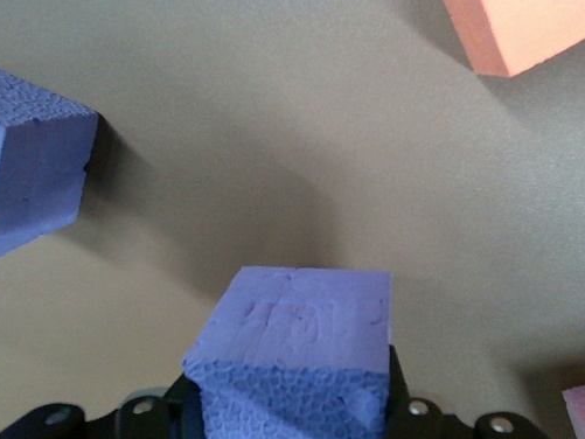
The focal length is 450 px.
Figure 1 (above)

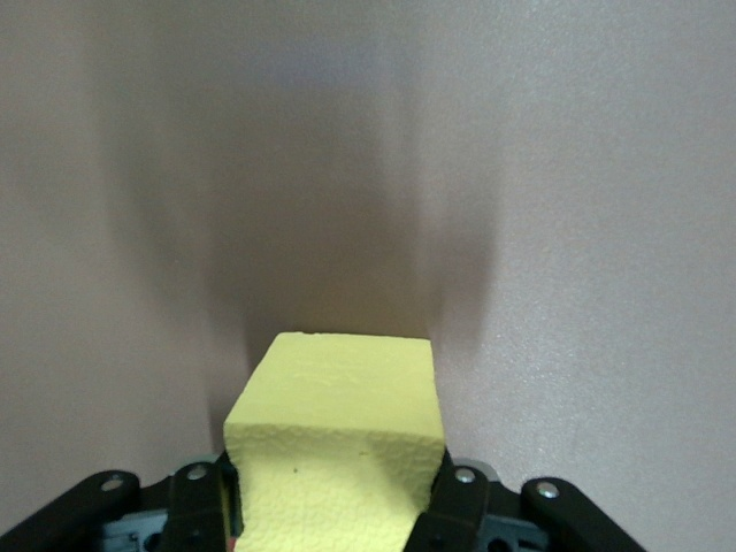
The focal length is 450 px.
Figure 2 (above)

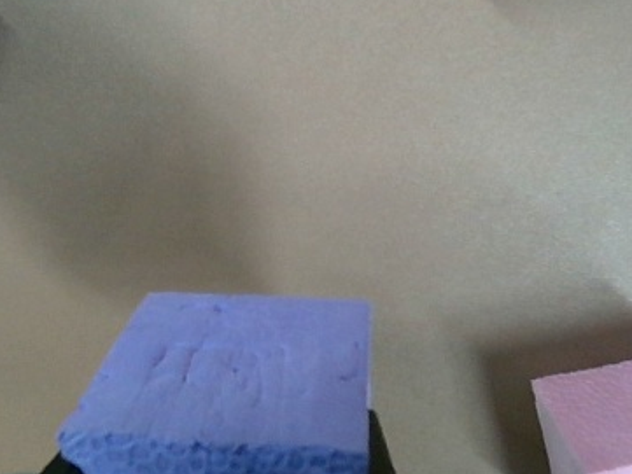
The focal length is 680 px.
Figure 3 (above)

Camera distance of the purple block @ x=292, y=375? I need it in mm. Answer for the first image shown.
Roughly 124 mm from the viewpoint.

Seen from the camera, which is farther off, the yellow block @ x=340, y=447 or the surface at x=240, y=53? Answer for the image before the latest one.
The more distant is the surface at x=240, y=53.

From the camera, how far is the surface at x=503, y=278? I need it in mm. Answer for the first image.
Estimated at 208 mm.

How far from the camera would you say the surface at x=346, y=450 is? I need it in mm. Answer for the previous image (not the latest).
Approximately 114 mm.

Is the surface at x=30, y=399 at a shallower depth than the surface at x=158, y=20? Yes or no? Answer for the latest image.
no

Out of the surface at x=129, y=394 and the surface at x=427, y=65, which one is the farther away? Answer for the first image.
The farther one is the surface at x=129, y=394.

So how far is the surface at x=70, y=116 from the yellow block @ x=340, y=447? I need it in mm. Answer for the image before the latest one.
About 155 mm.

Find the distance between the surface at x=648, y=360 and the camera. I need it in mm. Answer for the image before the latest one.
It's roughly 160 mm from the lens.

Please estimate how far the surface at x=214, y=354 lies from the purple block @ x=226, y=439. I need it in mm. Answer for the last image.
~32 mm

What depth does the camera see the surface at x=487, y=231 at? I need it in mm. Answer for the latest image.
It's about 253 mm away.

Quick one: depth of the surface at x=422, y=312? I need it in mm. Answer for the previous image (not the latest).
Looks like 166 mm.

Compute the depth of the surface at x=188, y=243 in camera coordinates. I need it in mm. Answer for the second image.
Its depth is about 171 mm.

